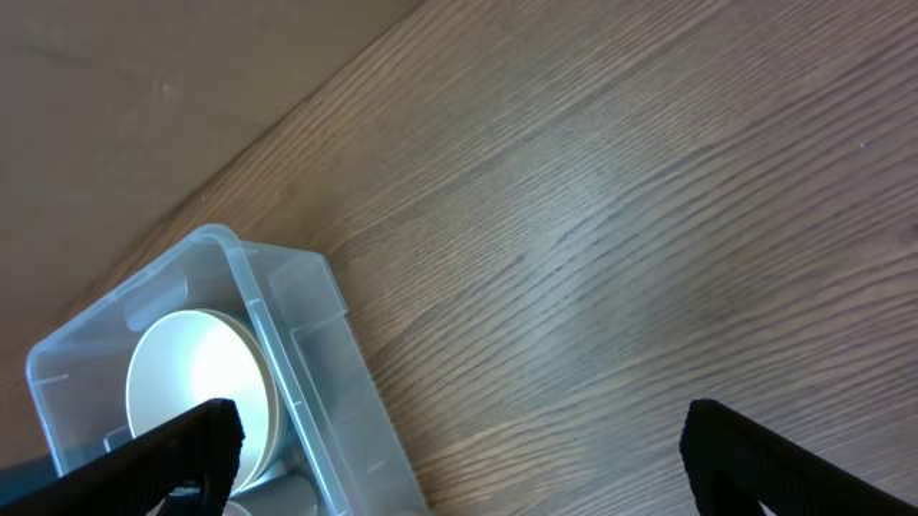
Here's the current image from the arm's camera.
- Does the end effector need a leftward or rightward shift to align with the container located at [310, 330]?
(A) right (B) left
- (B) left
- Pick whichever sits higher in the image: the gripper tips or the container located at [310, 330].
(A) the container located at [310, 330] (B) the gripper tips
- (A) the container located at [310, 330]
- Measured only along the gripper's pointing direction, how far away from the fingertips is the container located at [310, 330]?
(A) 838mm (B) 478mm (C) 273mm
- (C) 273mm
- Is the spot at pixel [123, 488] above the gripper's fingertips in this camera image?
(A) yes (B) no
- (B) no
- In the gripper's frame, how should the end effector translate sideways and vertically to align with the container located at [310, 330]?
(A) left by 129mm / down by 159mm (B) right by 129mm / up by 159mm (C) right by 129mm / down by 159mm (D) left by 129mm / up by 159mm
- (A) left by 129mm / down by 159mm
